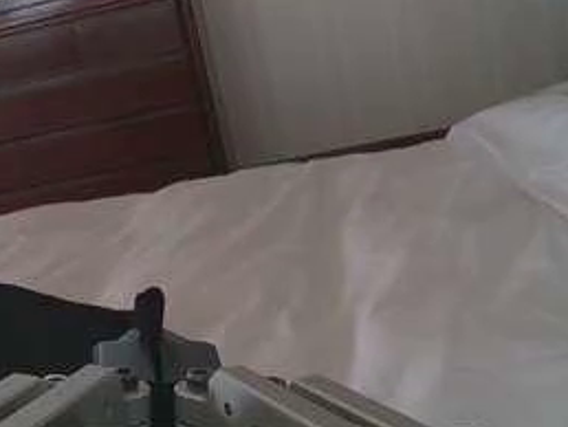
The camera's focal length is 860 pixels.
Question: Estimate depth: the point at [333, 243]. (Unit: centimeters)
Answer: Depth: 105.7 centimeters.

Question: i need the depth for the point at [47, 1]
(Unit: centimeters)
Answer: That's 305.1 centimeters.

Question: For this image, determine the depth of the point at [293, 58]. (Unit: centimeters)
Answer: Around 329.5 centimeters.

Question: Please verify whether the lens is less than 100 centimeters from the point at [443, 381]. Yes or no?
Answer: Yes.

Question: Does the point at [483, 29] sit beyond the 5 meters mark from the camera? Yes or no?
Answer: No.

